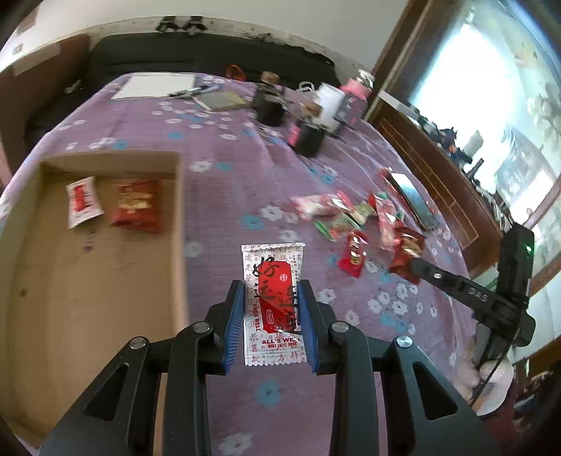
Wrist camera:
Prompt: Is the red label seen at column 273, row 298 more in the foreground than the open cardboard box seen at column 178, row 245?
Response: Yes

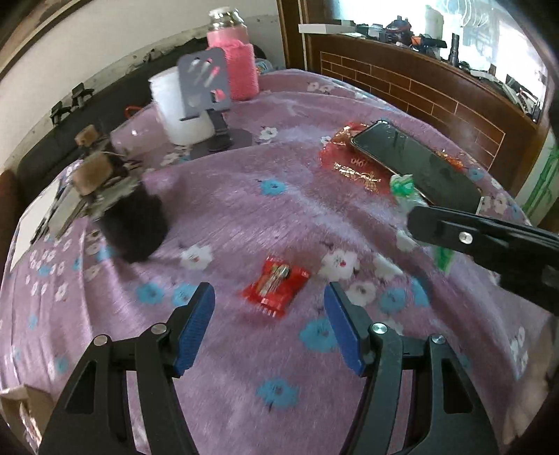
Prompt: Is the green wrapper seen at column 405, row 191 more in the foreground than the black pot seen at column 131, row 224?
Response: Yes

